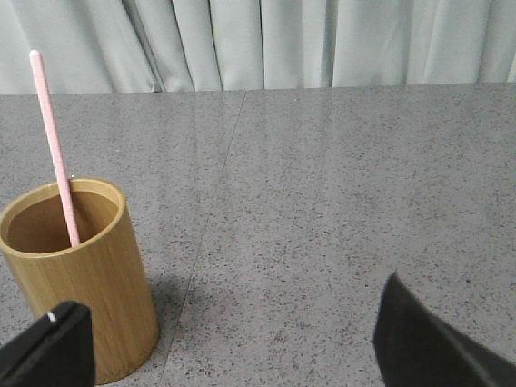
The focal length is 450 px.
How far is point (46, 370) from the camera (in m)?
0.091
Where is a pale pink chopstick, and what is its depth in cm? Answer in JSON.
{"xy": [36, 61], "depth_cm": 29.4}
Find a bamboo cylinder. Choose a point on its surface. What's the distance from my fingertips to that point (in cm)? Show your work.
Where the fingertips would meet: pixel (233, 330), depth ≈ 11.7 cm
Bamboo cylinder: pixel (99, 272), depth ≈ 27.5 cm
Ahead = object depth - fingertip depth = 27.5 - 11.7 = 15.8 cm
Right of the fingertips ≈ -7.8 cm
Down from the fingertips ≈ 0.8 cm
Straight-line distance = √(ahead² + right² + down²) = √(15.8² + (-7.8)² + 0.8²) = 17.6 cm
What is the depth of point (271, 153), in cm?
57.2
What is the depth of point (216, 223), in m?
0.472
